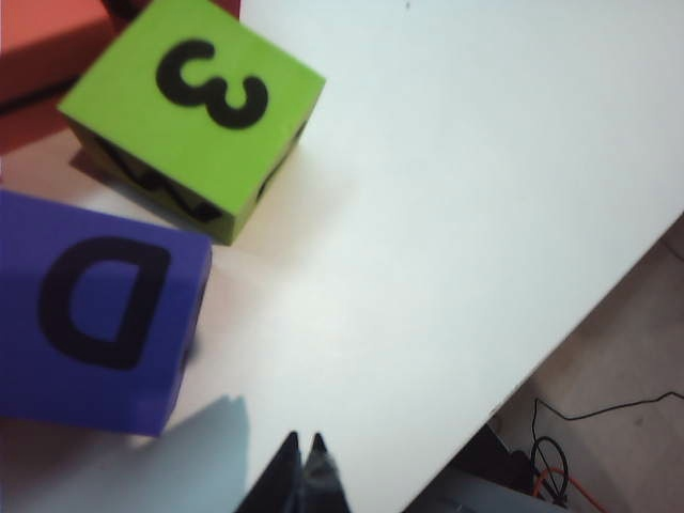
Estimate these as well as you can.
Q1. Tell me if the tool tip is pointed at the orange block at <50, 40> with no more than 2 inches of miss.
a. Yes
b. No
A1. b

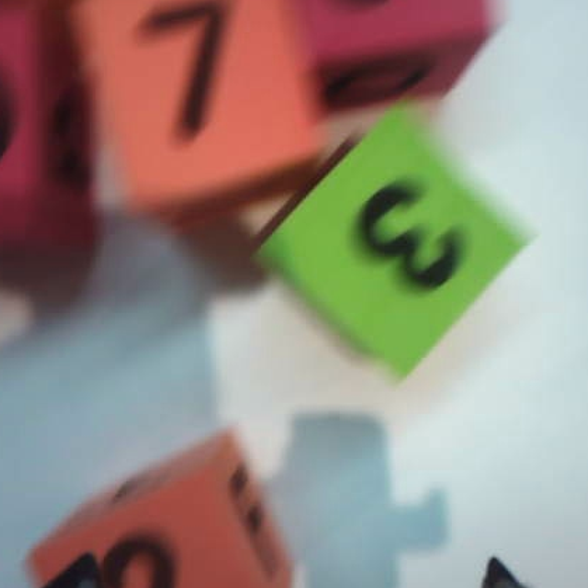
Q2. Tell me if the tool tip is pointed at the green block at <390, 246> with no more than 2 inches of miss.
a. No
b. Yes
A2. b

